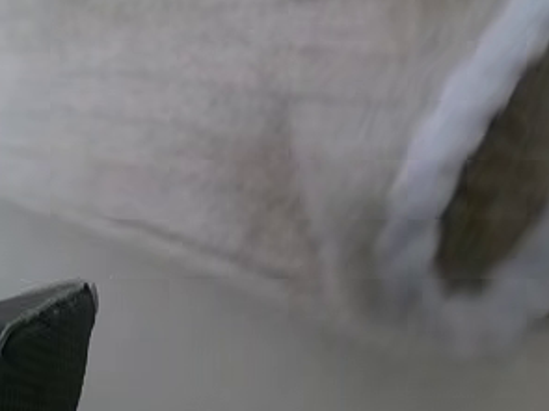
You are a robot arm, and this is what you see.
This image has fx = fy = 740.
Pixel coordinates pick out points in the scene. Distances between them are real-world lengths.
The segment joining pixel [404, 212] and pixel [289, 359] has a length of 4.1 cm.
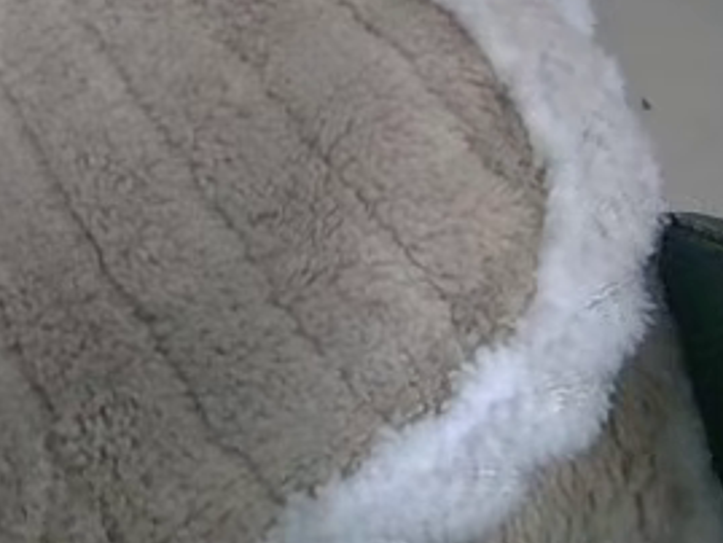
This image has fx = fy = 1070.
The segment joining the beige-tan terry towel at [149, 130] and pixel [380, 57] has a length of 2.3 cm.
